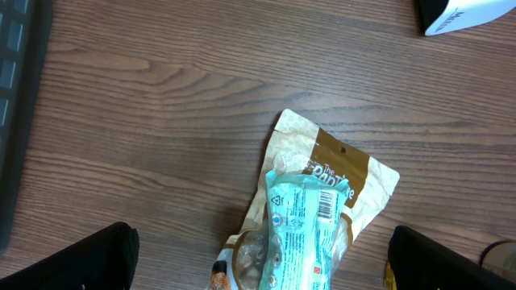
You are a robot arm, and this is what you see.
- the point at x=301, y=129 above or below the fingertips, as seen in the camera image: above
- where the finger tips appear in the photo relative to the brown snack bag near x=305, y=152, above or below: below
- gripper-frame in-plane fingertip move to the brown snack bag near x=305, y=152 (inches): right by 1.8, down by 1.9
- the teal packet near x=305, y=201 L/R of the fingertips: right
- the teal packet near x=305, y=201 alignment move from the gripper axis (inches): right by 1.7, down by 3.2
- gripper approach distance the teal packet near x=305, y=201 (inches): 4.9
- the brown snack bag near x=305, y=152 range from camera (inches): 10.3
